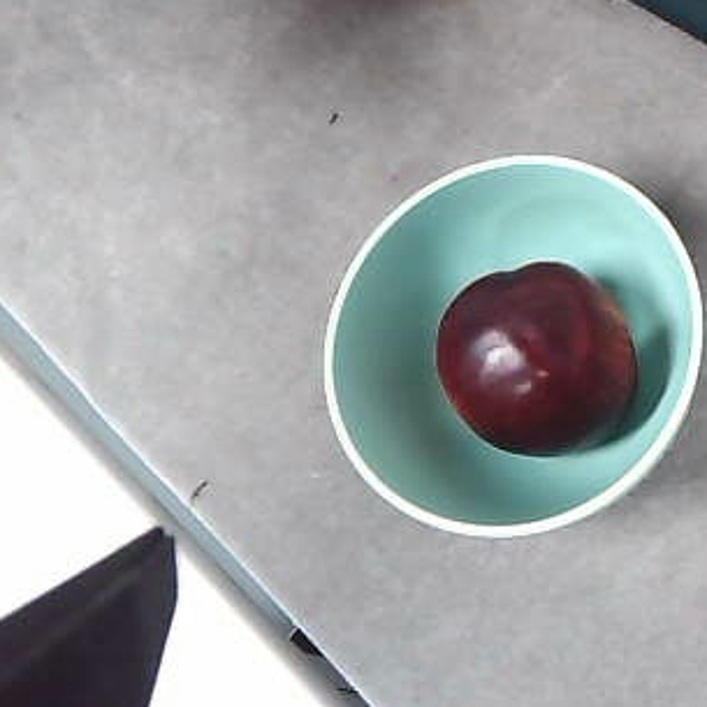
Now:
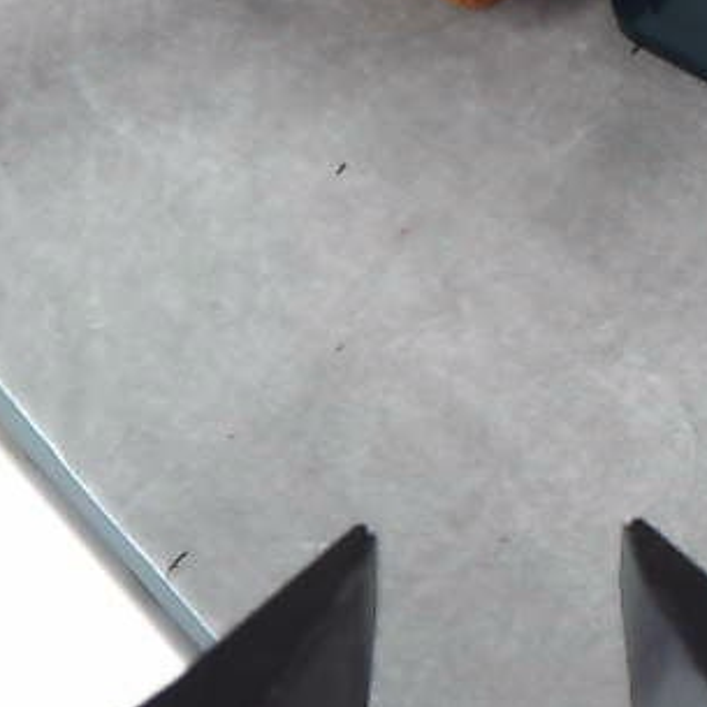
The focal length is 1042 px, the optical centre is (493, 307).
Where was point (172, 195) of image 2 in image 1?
[176, 146]
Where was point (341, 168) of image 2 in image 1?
[334, 117]
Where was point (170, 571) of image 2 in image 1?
[192, 498]
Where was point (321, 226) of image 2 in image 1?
[316, 174]
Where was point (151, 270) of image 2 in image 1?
[160, 219]
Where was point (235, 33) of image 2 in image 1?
out of view
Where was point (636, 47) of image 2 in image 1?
out of view
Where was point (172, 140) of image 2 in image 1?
[173, 91]
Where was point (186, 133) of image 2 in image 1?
[186, 84]
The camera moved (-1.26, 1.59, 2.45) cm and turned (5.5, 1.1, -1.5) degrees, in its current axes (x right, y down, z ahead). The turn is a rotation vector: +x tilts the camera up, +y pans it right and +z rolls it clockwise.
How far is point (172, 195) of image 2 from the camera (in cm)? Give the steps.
In image 1: (176, 146)
Lens distortion: small
With the camera's turn undone = (176, 146) rotated by (-5.5, -1.1, 1.5) degrees = (160, 238)
Disparity in y = 238 - 195 = 43 px
Pixels from centre = 238 - 307 = -69 px
Depth = (focal length × move down - pixels from centre × move ahead) / disparity = (1042 × 1.59 - (-69) × 2.45) / 43 = (1656.78 - (-169.05)) / 43 = 1825.83 / 43 = 42.5 cm
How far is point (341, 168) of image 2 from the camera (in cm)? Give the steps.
In image 1: (334, 117)
Lens distortion: small
With the camera's turn undone = (334, 117) rotated by (-5.5, -1.1, 1.5) degrees = (319, 214)
Disparity in y = 214 - 168 = 46 px
Pixels from centre = 214 - 307 = -93 px
Depth = (focal length × move down - pixels from centre × move ahead) / disparity = (1042 × 1.59 - (-93) × 2.45) / 46 = (1656.78 - (-227.85)) / 46 = 1884.63 / 46 = 41.0 cm
